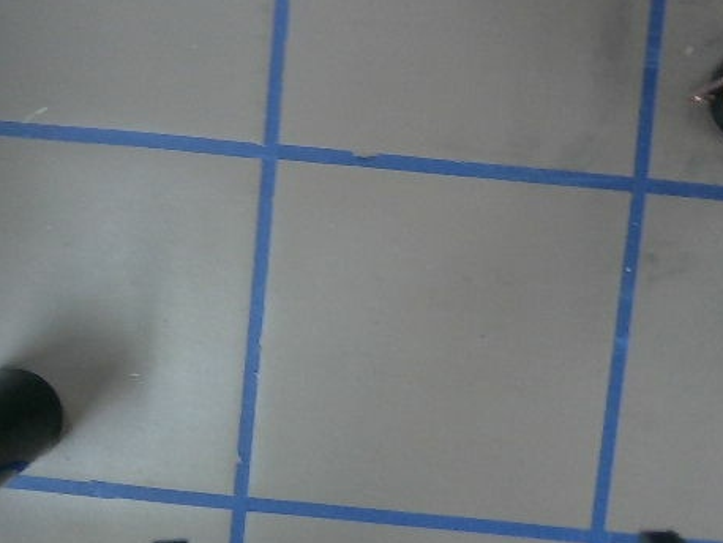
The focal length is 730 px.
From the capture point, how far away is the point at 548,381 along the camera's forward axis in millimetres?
492

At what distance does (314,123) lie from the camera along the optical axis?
0.482 meters

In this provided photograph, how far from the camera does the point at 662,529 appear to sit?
1.635ft

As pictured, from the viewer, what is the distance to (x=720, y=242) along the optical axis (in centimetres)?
48.6

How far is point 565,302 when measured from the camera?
1.603 feet

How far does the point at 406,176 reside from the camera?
0.484 meters

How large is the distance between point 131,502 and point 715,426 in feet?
1.318

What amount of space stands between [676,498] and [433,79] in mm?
328

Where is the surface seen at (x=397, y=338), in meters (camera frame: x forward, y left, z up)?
(0.491, -0.024, -0.045)

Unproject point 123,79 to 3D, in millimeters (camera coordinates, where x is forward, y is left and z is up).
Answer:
(480, 156, 126)

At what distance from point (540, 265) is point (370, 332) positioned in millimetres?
122

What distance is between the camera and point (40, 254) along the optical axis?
0.488m

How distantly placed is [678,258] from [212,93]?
327 millimetres

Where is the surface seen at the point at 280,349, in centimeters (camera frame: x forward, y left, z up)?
(49.1, 5.5, -5.3)

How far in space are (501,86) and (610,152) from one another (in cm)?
8.4

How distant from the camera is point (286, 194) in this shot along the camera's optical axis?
1.591 ft

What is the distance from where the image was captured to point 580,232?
48.6cm

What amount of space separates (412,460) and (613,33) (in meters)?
0.312
